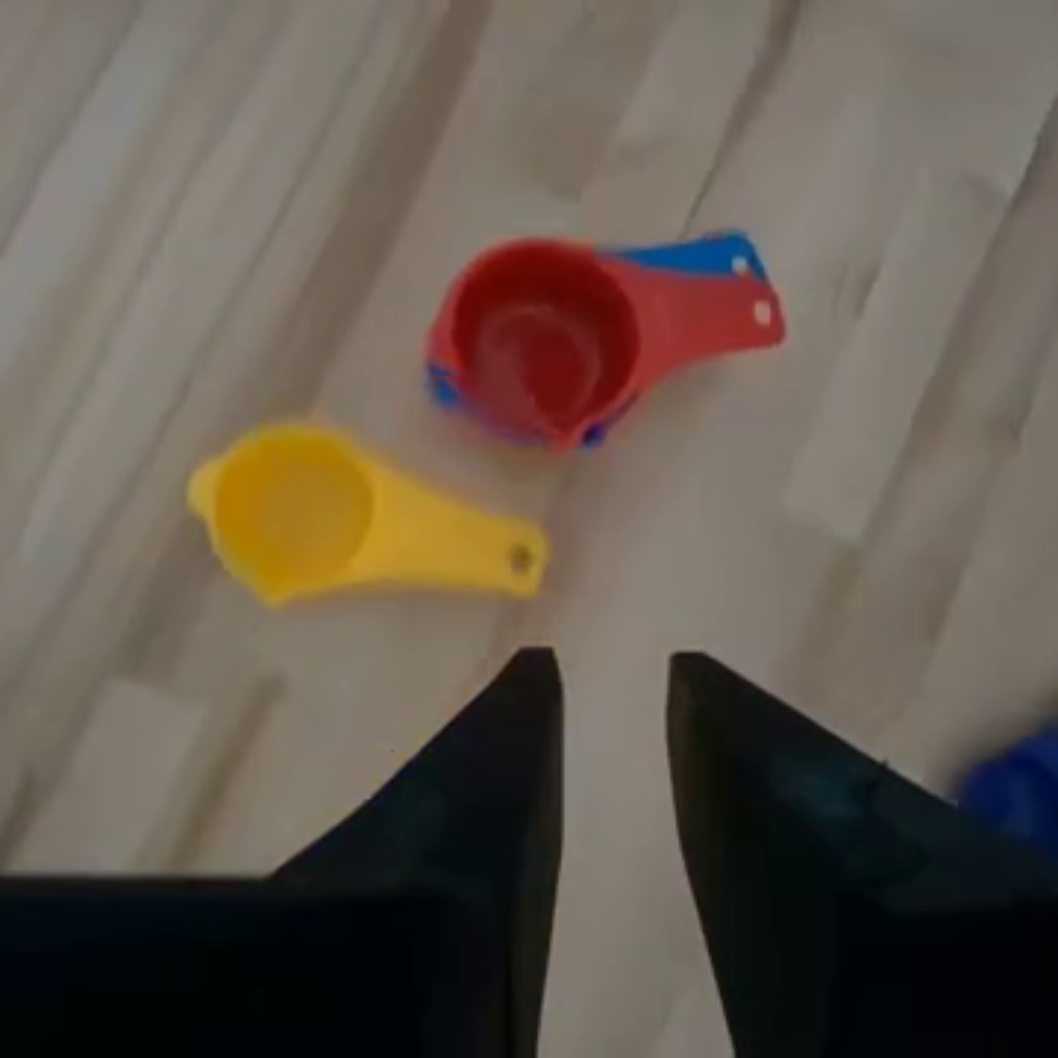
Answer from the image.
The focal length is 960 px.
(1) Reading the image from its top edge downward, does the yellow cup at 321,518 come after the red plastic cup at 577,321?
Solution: Yes.
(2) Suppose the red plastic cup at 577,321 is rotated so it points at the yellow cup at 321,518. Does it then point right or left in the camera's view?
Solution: Left.
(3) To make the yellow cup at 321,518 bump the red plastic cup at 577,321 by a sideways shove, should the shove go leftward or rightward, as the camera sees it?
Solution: Rightward.
